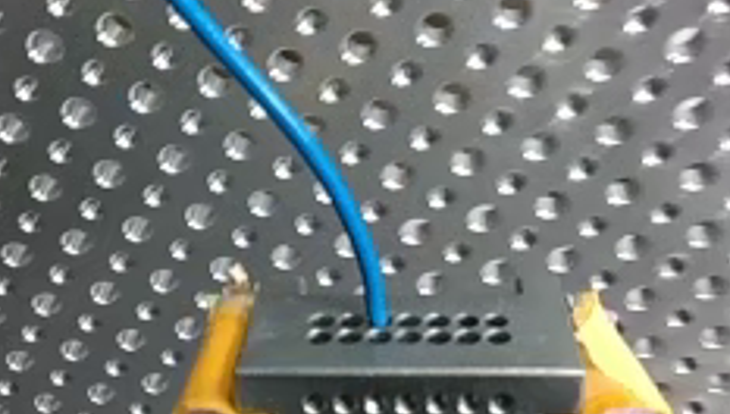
depth of pixel <480, 123>	25.4 cm
sensor-to-pixel <170, 142> distance	26.5 cm
depth of pixel <283, 362>	11.3 cm
